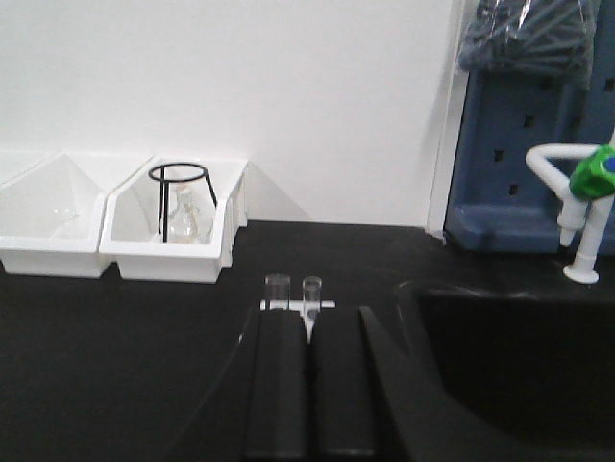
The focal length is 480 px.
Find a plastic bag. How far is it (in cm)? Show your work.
Position in the image: (534, 38)
Edge pixels: (467, 31), (593, 44)
Apparent size = sqrt((593 - 467)^2 + (44 - 31)^2) = 127 px
Actual size ≈ 16.0 cm
Depth = focal length * actual size / apparent size = 480 * 16.0 / 127 = 60.5 cm
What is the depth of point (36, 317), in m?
0.569
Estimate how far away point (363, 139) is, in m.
0.777
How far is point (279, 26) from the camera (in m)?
0.712
